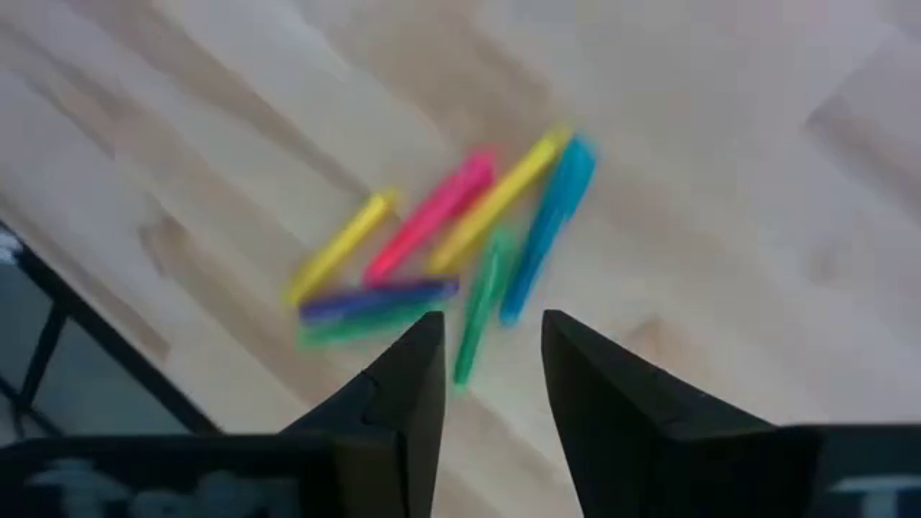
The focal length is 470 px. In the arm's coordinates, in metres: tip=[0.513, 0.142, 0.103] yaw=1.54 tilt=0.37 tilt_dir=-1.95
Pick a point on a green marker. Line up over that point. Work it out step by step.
Green marker: pixel (494, 271)
Going straight down, the gripper lands at: (565, 246)
Offset right in the image ≈ -0.031 m
Offset up in the image ≈ -0.013 m
Image right, in the arm's axes = (cos(yaw), sin(yaw)) = (cos(1.54), sin(1.54)) = (0.031, 1.000)
Image up, in the arm's axes = (-sin(yaw), cos(yaw)) = (-1.000, 0.031)
Move = offset right × image right + offset up × image up = -0.031 × (0.031, 1.000) + (-0.013) × (-1.000, 0.031) = (0.012, -0.031) m
Goal = tip + move = (0.513, 0.142) + (0.012, -0.031) = (0.525, 0.111) m
Length of the move = √(0.012² + (-0.031)²) = 0.033 m
Lined up already (within 0.02 m)? 0.033 ≥ 0.02, so no
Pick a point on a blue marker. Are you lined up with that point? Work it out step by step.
Blue marker: pixel (570, 180)
Going straight down, the gripper lands at: (565, 246)
Offset right in the image ≈ 0.001 m
Offset up in the image ≈ 0.028 m
Image right, in the arm's axes = (cos(yaw), sin(yaw)) = (cos(1.54), sin(1.54)) = (0.031, 1.000)
Image up, in the arm's axes = (-sin(yaw), cos(yaw)) = (-1.000, 0.031)
Move = offset right × image right + offset up × image up = 0.001 × (0.031, 1.000) + 0.028 × (-1.000, 0.031) = (-0.028, 0.002) m
Goal = tip + move = (0.513, 0.142) + (-0.028, 0.002) = (0.485, 0.144) m
Length of the move = √((-0.028)² + 0.002²) = 0.028 m
Lined up (within 0.02 m)? 0.028 ≥ 0.02, so no
